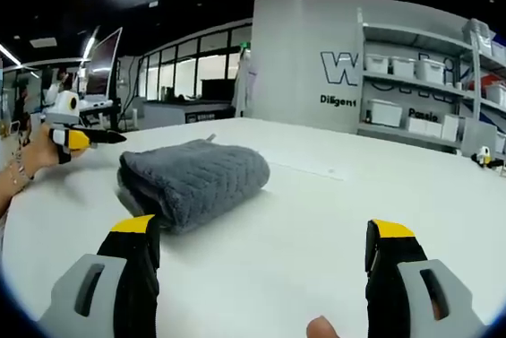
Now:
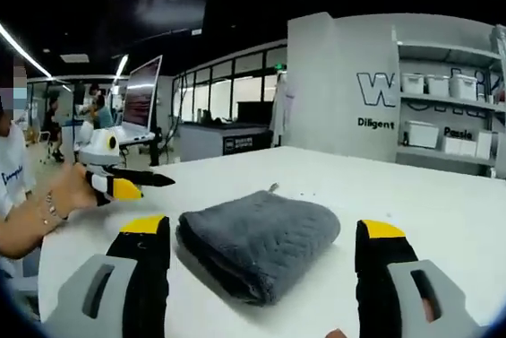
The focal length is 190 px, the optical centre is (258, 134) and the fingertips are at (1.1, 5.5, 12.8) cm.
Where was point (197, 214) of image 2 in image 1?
[134, 153]
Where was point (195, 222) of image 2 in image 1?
[129, 157]
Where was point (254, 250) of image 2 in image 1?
[168, 170]
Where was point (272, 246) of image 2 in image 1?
[186, 169]
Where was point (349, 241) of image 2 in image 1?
[282, 190]
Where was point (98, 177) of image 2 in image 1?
[58, 131]
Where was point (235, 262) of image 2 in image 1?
[150, 181]
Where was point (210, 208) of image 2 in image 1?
[148, 151]
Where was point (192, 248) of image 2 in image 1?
[126, 183]
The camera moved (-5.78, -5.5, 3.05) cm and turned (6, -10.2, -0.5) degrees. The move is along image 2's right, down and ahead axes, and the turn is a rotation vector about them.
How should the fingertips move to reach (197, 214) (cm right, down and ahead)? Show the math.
Same point in image 1: (134, 153)
Lens distortion: too large to triangulate
Depth ≈ 23.0 cm
Right of the camera ≈ -8.1 cm
Down from the camera ≈ 10.8 cm
From the fingertips = (right, down, depth) − fingertips = (-8.1, 10.8, 23.0) − (1.1, 5.5, 12.8) = (-9.2, 5.3, 10.2) cm
Is that point where the fingertips would close? no
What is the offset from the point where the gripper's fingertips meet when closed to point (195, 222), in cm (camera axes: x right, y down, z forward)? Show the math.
Same point in image 1: (129, 157)
Lens distortion: too large to triangulate
Depth ≈ 20.8 cm
Right of the camera ≈ -7.7 cm
Down from the camera ≈ 10.9 cm
From the fingertips = (right, down, depth) − fingertips = (-7.7, 10.9, 20.8) − (1.1, 5.5, 12.8) = (-8.8, 5.4, 8.0) cm
Is that point where the fingertips would close? no
